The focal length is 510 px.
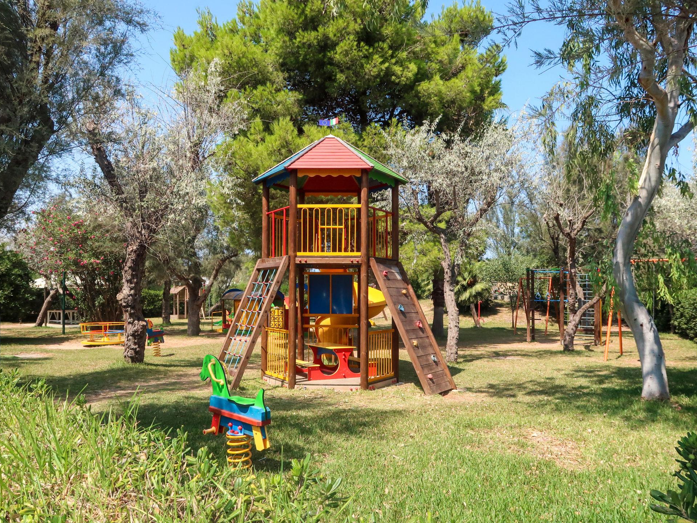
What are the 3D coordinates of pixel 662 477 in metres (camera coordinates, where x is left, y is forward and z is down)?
(-3.11, 5.03, 2.13)

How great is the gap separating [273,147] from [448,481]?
13.6m

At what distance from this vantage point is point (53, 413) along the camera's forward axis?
352 cm

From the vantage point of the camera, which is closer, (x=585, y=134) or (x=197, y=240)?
(x=585, y=134)

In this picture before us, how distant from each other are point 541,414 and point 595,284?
2.76 m

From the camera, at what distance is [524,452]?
19.4ft

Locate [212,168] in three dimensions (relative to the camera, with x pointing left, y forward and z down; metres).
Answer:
(4.30, 16.12, -2.96)

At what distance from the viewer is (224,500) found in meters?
2.36

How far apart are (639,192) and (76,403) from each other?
8.51 meters

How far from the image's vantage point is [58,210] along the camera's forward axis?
19.0 meters

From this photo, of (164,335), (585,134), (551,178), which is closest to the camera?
(585,134)

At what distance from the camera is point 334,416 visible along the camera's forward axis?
7.82m

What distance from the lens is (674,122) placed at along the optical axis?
7945 mm

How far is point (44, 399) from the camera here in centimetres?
420

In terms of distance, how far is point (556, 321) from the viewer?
30.1 m

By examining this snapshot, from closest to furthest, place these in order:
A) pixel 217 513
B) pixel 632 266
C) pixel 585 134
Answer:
pixel 217 513 → pixel 585 134 → pixel 632 266

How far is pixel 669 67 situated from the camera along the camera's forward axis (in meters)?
7.71

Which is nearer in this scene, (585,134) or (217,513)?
(217,513)

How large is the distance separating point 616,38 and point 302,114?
12689mm

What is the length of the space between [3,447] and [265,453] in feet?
9.28

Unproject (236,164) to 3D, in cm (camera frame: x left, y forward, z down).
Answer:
(374, 1703, -326)

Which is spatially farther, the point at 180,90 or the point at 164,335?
the point at 164,335

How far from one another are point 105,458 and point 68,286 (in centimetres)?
2656
